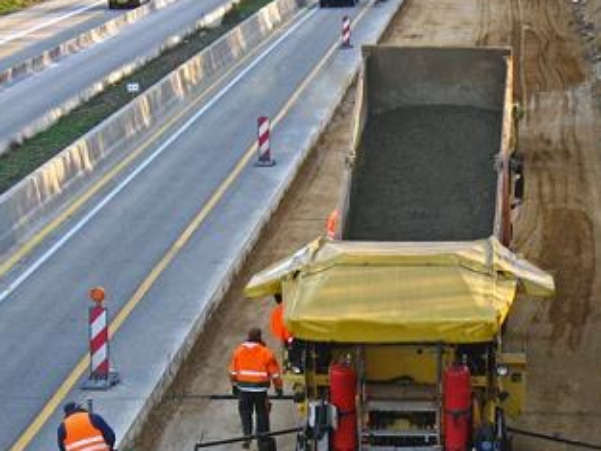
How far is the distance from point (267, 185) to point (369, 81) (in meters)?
7.09

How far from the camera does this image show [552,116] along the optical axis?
31.5 metres

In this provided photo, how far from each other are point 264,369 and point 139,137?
18.4 meters

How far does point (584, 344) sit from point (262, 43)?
30.5 metres

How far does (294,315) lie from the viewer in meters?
12.2

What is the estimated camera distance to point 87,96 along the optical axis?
124 feet

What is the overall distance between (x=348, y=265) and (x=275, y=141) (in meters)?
17.6

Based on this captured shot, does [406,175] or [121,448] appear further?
[406,175]

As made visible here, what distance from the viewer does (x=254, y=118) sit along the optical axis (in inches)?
1313

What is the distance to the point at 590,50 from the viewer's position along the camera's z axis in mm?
38961

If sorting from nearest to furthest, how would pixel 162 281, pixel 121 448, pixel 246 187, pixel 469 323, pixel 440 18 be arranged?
pixel 469 323 < pixel 121 448 < pixel 162 281 < pixel 246 187 < pixel 440 18

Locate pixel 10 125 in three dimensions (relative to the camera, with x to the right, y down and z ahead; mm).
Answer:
(-7160, -2466, 34265)

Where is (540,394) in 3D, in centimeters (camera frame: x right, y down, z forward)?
(279, 197, 1579)

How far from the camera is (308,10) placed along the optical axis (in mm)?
54572

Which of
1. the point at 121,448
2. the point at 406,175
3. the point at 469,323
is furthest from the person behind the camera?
the point at 406,175

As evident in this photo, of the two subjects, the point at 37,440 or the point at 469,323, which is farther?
the point at 37,440

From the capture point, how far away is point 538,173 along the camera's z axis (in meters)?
26.4

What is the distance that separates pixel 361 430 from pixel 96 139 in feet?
57.7

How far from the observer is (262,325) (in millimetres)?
18744

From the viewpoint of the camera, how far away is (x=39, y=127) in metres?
33.5

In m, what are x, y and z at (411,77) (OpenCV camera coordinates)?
(1.61, -2.14, 19.80)

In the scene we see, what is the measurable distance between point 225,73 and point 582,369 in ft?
83.1

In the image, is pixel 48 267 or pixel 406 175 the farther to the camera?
pixel 48 267
